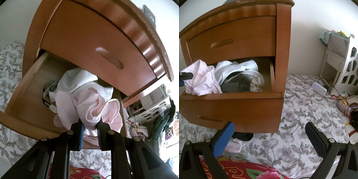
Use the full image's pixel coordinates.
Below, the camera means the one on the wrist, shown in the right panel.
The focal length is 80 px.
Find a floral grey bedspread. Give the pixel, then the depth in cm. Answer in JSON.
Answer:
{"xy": [302, 118], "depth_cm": 38.7}

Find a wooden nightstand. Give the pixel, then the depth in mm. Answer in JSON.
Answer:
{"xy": [243, 35], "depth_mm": 232}

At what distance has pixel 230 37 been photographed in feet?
0.759

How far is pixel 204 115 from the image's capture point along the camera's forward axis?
17.3cm

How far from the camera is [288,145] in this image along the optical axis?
0.944 ft

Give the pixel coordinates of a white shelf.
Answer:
(350, 65)

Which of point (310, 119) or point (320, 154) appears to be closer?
point (320, 154)

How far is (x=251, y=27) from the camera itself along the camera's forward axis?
0.706ft

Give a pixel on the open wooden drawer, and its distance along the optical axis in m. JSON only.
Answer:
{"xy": [229, 102], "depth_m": 0.139}

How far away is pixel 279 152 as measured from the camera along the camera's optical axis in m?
0.267

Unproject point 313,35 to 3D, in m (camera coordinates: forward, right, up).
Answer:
(0.500, 0.356, 0.442)

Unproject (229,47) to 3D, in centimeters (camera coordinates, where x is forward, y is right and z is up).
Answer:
(25.4, -13.8, 15.3)

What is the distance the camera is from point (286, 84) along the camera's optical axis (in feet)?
1.965

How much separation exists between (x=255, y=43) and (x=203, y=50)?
0.719 feet

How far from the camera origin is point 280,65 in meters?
0.298

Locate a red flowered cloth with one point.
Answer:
[253, 171]

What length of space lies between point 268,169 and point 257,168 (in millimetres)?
34

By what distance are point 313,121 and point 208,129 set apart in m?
0.560

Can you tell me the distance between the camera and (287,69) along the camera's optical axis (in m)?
0.311

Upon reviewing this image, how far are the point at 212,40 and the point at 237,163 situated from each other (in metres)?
0.416

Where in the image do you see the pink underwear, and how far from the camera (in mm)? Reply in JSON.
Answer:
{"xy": [201, 81], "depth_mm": 138}

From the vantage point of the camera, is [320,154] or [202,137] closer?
[320,154]

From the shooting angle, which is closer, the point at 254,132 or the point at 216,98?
the point at 216,98
